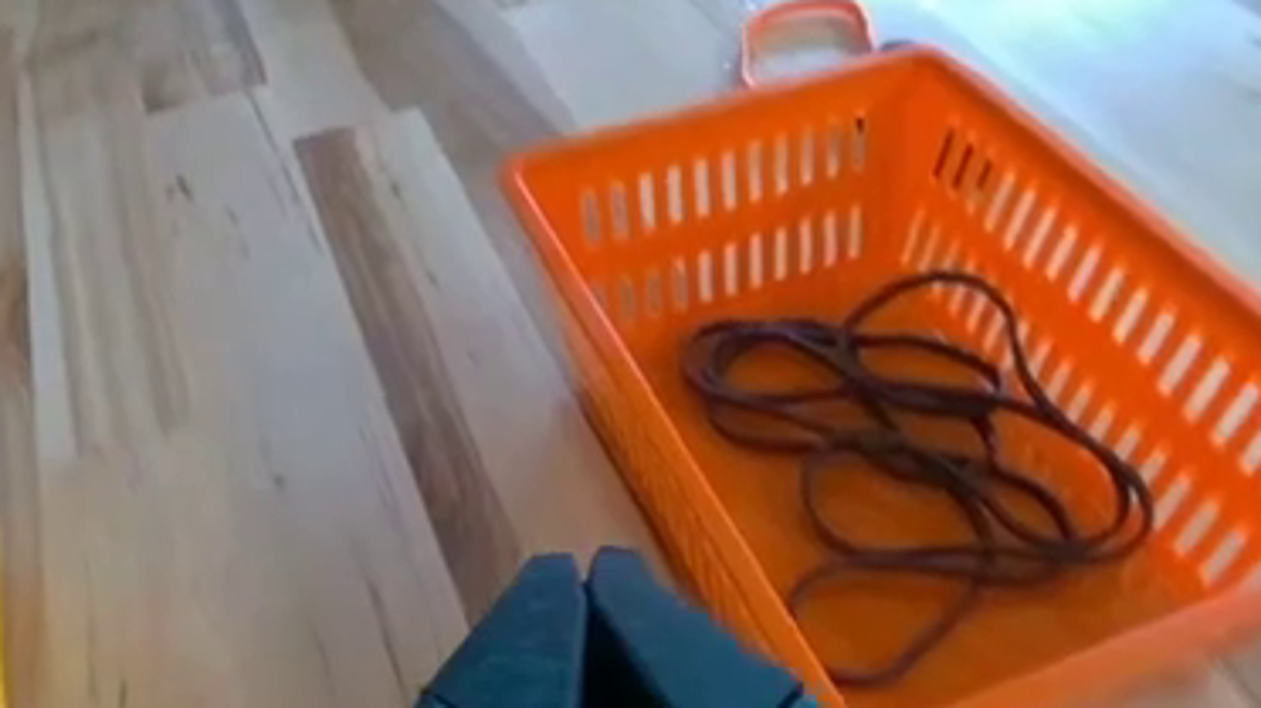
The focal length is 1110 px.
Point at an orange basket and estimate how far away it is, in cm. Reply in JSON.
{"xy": [747, 208], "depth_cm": 26.7}
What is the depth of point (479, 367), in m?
0.283
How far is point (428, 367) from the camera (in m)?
0.285
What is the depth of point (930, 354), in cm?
26.5
